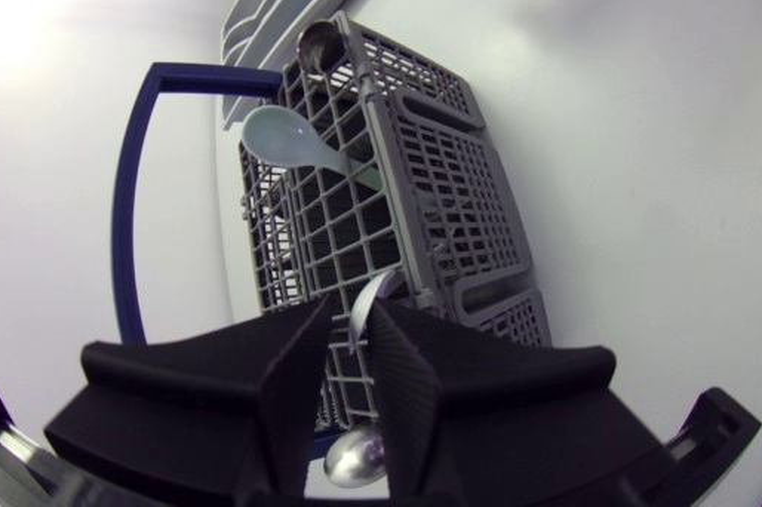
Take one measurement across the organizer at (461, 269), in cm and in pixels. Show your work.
Actual span ≈ 16.9 cm
Opposite edges: (253, 257), (498, 157)
Apparent span = √((498 - 253)² + (257 - 157)²) = 265 px
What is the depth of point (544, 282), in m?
0.183
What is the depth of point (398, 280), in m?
0.111
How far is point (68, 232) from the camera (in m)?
0.497
